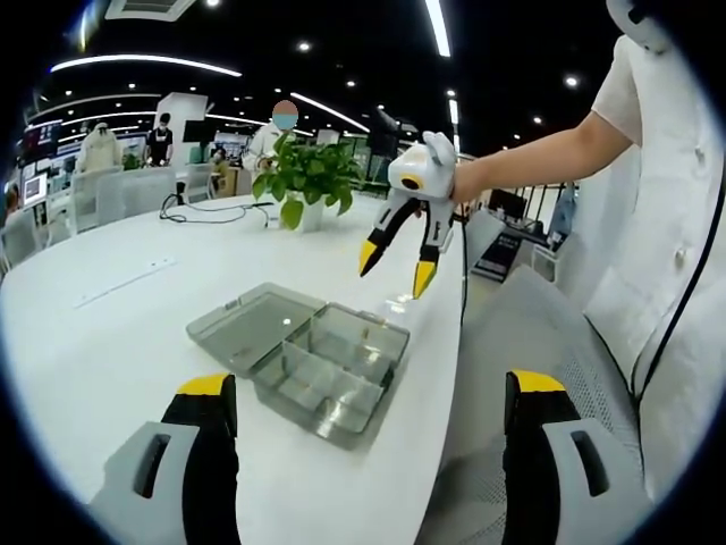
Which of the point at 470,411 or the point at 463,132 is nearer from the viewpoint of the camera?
the point at 470,411

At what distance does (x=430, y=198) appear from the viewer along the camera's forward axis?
0.285 metres

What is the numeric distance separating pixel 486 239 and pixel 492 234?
0.159 feet

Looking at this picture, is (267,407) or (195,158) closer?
(267,407)

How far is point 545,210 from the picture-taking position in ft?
10.965

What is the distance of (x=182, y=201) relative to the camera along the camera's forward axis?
1.962 m

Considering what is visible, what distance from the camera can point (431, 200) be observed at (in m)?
0.289

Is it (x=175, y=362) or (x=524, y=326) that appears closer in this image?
(x=175, y=362)

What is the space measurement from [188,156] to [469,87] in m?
4.588

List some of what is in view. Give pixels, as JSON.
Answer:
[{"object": "box", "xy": [330, 363]}]

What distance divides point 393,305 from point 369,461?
28.7cm

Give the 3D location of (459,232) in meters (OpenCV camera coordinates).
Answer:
(0.522, -0.220, 1.276)

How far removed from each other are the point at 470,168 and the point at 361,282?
299mm

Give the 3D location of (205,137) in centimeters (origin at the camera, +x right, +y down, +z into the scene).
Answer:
(-250.6, -205.2, 262.7)

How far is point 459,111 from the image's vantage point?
3.669 meters

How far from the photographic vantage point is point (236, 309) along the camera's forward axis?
286mm

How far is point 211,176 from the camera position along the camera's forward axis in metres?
2.372

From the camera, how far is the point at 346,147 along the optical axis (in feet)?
2.267
